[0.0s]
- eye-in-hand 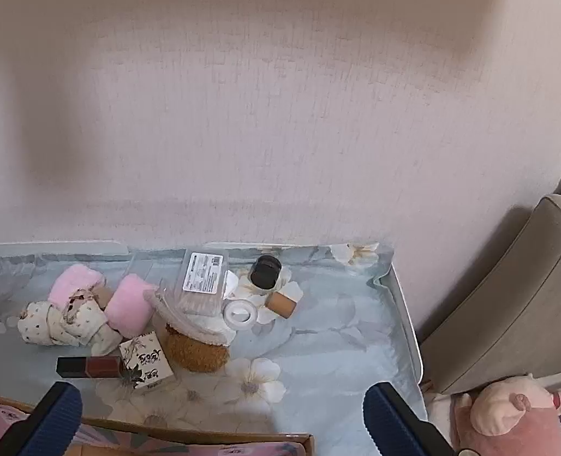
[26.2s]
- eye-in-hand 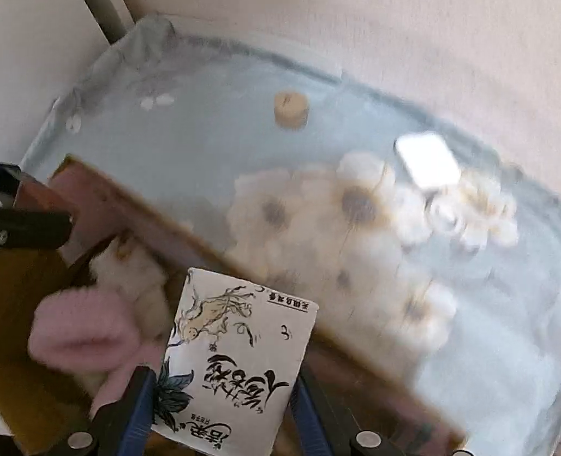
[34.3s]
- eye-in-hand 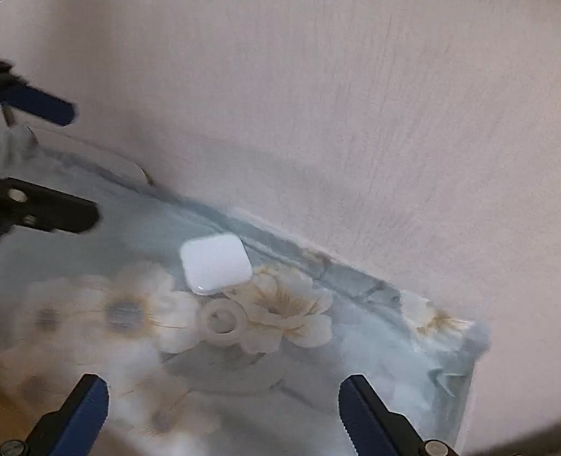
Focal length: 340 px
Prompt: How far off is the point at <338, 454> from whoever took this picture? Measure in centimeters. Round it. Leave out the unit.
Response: 20

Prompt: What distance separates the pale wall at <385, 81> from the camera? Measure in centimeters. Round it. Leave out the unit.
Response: 19

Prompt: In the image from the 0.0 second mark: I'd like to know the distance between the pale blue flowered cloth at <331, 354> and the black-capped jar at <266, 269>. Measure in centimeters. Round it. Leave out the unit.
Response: 14

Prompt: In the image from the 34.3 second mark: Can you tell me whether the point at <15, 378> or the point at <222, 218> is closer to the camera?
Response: point at <15, 378>

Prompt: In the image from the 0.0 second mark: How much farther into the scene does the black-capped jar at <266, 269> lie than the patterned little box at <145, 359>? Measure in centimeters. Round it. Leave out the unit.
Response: 11

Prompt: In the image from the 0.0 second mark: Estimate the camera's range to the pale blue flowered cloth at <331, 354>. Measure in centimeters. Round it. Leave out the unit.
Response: 39

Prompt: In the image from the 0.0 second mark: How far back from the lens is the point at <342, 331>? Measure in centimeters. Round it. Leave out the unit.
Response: 42

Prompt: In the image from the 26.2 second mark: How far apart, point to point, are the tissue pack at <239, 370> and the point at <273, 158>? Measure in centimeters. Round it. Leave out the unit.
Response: 24

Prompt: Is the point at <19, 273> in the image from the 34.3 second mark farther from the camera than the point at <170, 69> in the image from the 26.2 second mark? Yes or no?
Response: No

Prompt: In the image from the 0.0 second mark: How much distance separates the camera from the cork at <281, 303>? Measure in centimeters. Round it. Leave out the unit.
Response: 42

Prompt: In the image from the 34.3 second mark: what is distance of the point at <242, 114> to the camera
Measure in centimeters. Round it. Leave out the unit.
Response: 25

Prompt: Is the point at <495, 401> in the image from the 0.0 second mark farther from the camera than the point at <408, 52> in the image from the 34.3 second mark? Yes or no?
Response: Yes

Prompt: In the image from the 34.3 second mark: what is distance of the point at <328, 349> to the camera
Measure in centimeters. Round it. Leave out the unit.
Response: 26

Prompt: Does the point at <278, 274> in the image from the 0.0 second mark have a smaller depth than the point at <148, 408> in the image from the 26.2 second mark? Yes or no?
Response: No

